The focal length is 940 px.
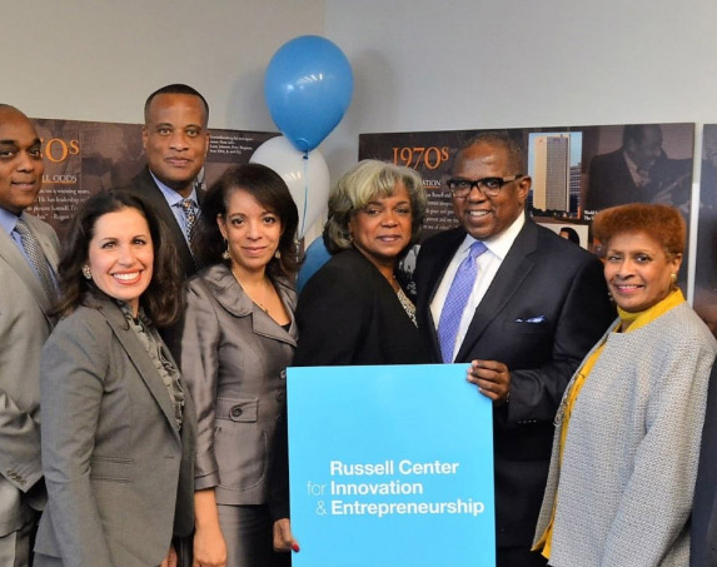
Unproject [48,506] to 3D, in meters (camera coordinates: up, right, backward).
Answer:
(-0.55, -0.76, -2.31)

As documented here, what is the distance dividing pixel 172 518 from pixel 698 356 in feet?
4.63

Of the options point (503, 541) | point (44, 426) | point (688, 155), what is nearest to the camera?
point (44, 426)

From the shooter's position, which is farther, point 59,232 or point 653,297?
point 59,232

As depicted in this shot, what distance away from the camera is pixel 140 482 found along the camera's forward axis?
2.37 m

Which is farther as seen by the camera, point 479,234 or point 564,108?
point 564,108

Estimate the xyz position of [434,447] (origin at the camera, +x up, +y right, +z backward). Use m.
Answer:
(-0.46, 0.21, -2.61)

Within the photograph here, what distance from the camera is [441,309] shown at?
2.93 m

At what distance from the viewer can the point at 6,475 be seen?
254 cm

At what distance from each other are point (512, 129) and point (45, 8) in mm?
2120

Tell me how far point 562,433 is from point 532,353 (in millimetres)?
252

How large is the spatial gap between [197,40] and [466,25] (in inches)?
52.8

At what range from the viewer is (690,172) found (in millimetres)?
3420

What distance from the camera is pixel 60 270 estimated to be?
95.7 inches

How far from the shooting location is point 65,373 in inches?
88.5

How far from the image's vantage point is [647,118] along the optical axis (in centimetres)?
360

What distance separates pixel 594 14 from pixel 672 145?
2.25 ft

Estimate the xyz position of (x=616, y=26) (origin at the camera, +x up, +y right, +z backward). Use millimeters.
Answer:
(1016, 1020, -3699)

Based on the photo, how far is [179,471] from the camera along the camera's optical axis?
2496mm

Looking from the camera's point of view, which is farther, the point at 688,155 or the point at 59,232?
the point at 59,232

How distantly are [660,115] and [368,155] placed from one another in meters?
1.73

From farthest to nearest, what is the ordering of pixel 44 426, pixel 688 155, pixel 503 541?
pixel 688 155 > pixel 503 541 > pixel 44 426

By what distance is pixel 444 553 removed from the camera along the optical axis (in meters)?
2.63
